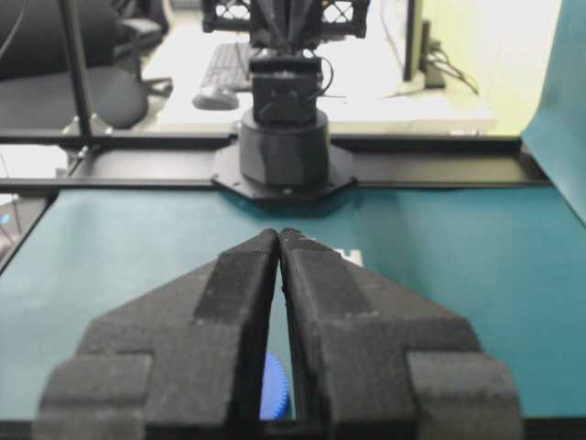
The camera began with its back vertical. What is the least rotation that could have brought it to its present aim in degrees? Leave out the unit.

30

